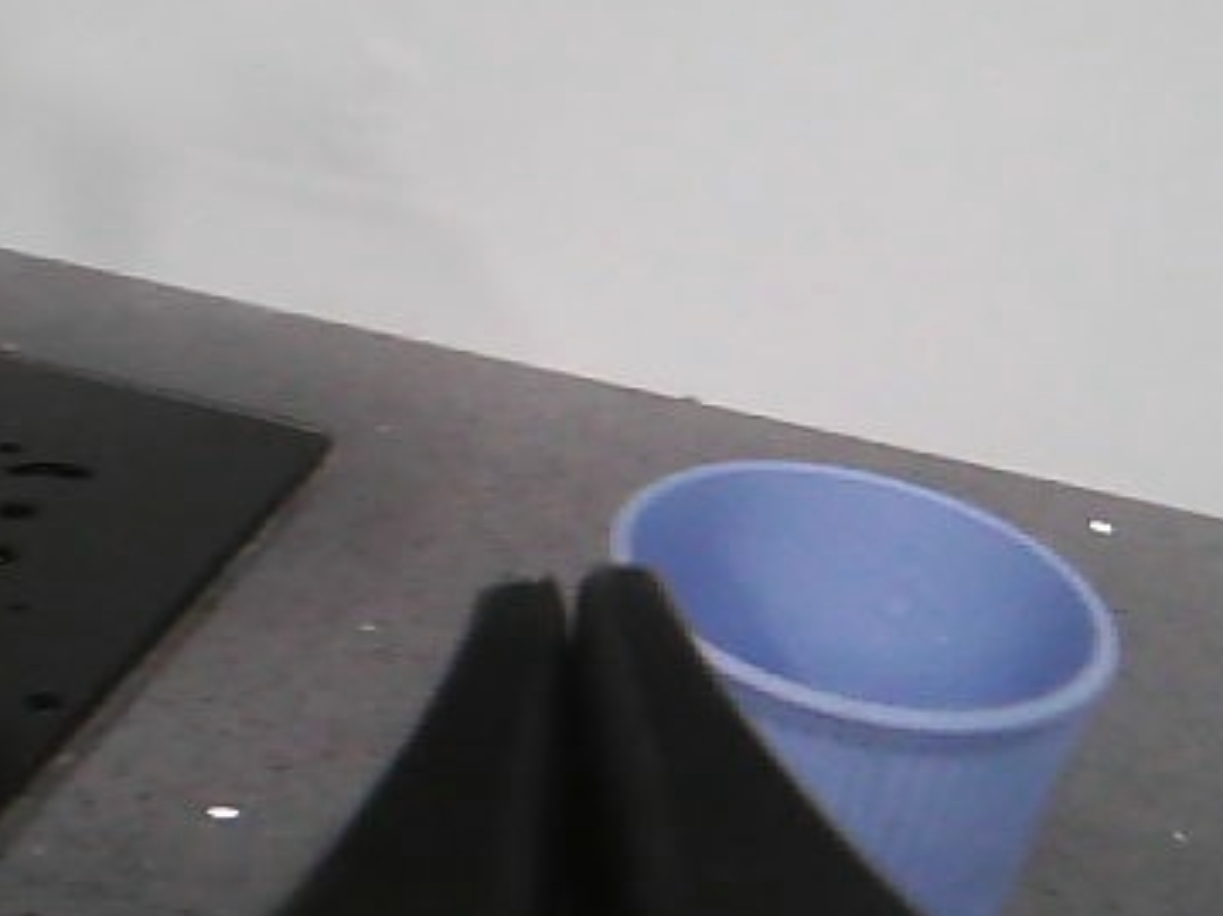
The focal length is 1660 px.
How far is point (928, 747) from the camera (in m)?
0.24
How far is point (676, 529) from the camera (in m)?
0.31
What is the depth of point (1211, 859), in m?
0.40
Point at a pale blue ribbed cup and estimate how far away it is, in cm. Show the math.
Position in the image: (924, 665)
Opposite edges: (718, 464), (1050, 796)
Size in pixels = sqrt((1050 - 718)^2 + (796 - 464)^2) = 470 px
Actual size ≈ 8.4 cm
Distance = focal length * actual size / size in pixels = 1660 * 8.4 / 470 = 29.7 cm
